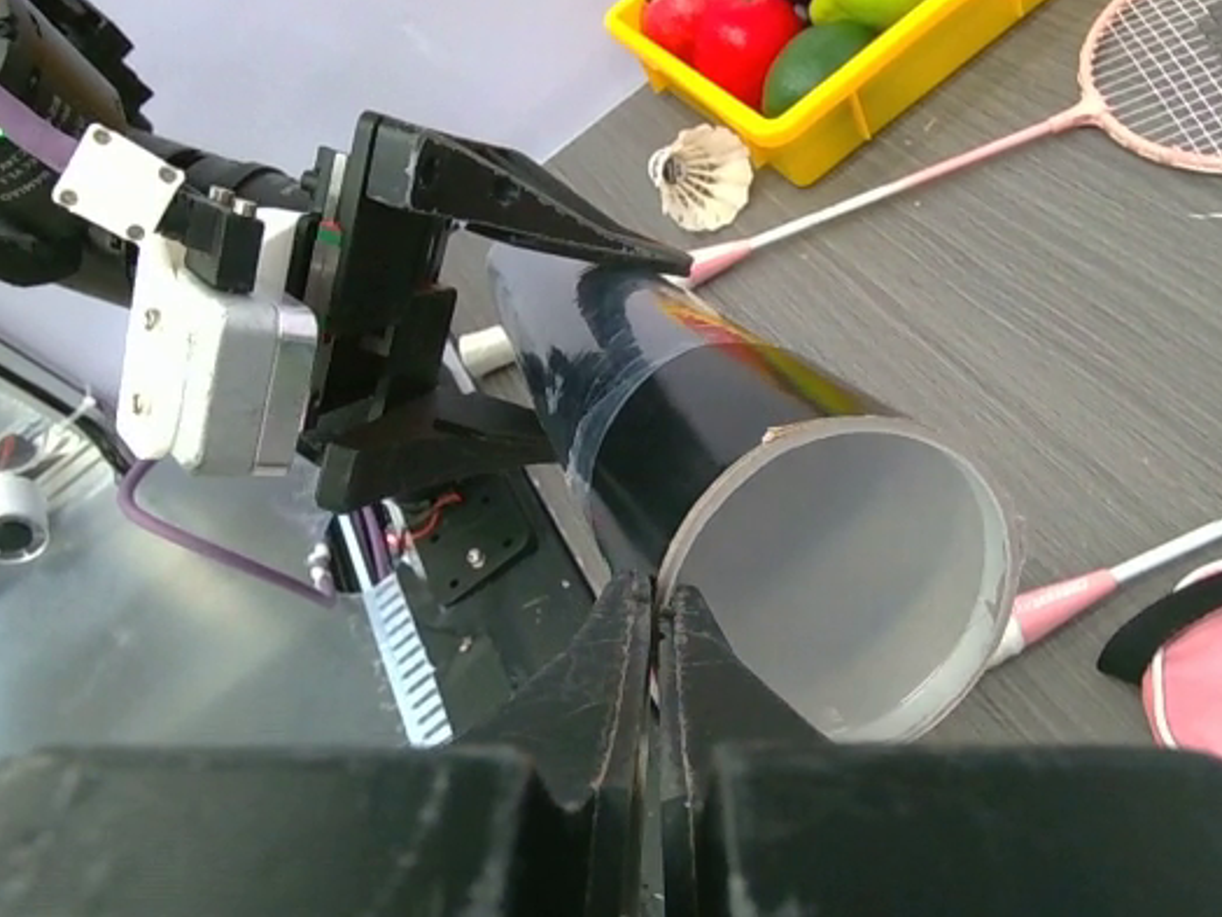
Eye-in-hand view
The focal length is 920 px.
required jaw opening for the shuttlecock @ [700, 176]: 6.3 centimeters
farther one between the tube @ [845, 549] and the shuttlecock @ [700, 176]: The shuttlecock
